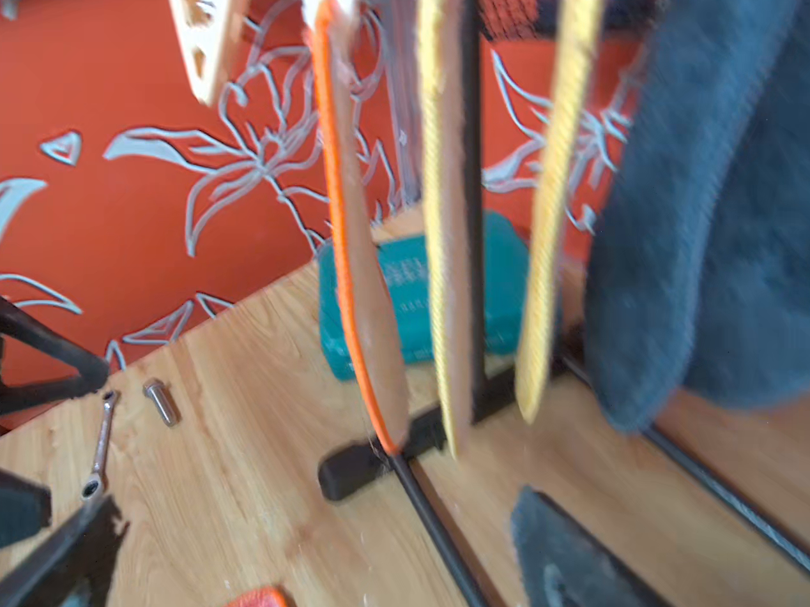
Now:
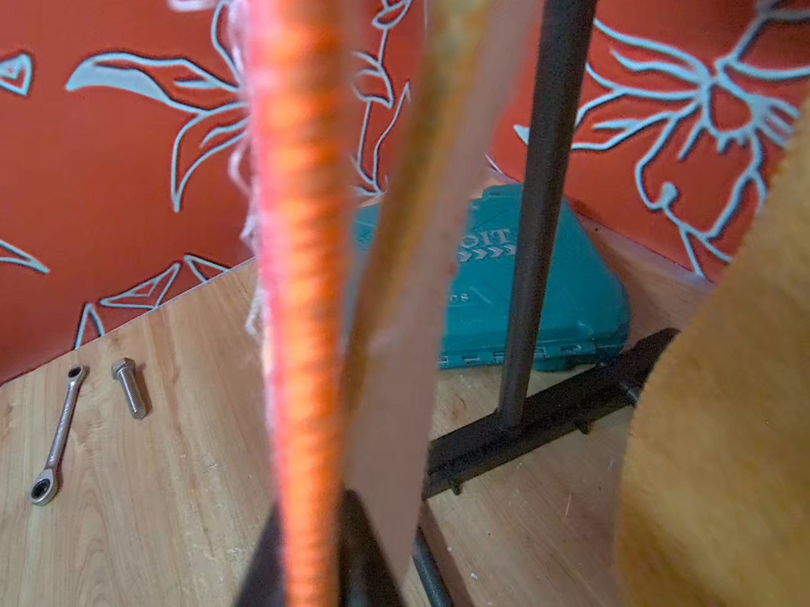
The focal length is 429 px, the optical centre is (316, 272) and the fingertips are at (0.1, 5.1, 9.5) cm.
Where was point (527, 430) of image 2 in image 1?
[489, 399]
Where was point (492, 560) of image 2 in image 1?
[470, 494]
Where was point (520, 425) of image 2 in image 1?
[483, 393]
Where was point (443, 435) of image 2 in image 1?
[421, 408]
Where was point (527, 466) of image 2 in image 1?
[493, 426]
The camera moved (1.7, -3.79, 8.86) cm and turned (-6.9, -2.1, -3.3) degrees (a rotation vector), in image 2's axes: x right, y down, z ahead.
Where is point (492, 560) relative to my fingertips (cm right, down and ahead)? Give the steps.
In image 1: (470, 494)
Lens distortion: small
Corrected for the turn = (470, 494) rotated by (6.9, 2.1, 3.3) degrees = (468, 443)
Shift in y = 443 - 560 = -117 px
Pixels from centre = 443 - 272 = 171 px
Depth = (focal length × move down - pixels from centre × move ahead) / shift = (429 × (-3.79) - 171 × 8.86) / (-117) = (-1625.91 - 1515.06) / (-117) = -3140.97 / (-117) = 26.8 cm
Right of the camera ≈ 11.1 cm
Down from the camera ≈ 16.8 cm
From the fingertips = (right, down, depth) - fingertips = (11.1, 16.8, 26.8) - (0.1, 5.1, 9.5) = (11.0, 11.7, 17.3) cm
If I closed now, would that point be between the fingertips? no
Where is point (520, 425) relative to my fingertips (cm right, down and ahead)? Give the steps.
In image 1: (483, 393)
Lens distortion: small
Corrected for the turn = (483, 393) rotated by (6.9, 2.1, 3.3) degrees = (491, 350)
Shift in y = 350 - 425 = -75 px
Pixels from centre = 350 - 272 = 78 px
Depth = (focal length × move down - pixels from centre × move ahead) / shift = (429 × (-3.79) - 78 × 8.86) / (-75) = (-1625.91 - 691.08) / (-75) = -2316.99 / (-75) = 30.9 cm
Right of the camera ≈ 14.7 cm
Down from the camera ≈ 10.3 cm
From the fingertips = (right, down, depth) - fingertips = (14.7, 10.3, 30.9) - (0.1, 5.1, 9.5) = (14.6, 5.2, 21.4) cm
If I closed now, would that point be between the fingertips? no
